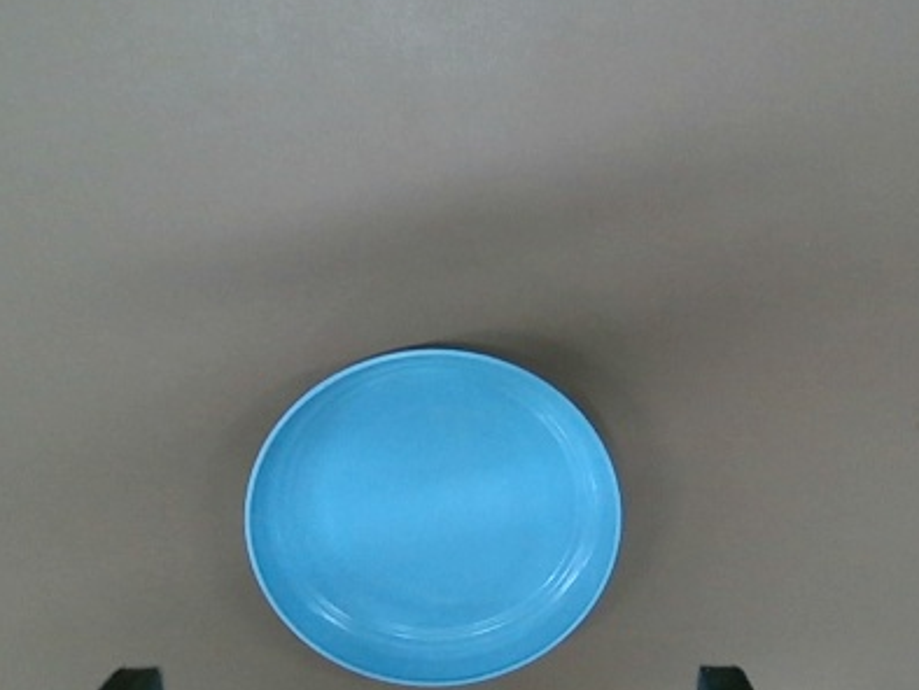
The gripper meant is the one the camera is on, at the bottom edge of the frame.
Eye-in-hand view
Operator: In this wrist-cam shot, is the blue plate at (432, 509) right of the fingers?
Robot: no
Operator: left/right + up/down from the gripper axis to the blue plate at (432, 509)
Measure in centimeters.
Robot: left 2.1 cm and down 5.5 cm
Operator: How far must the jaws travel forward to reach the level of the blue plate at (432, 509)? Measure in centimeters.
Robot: 32.4 cm
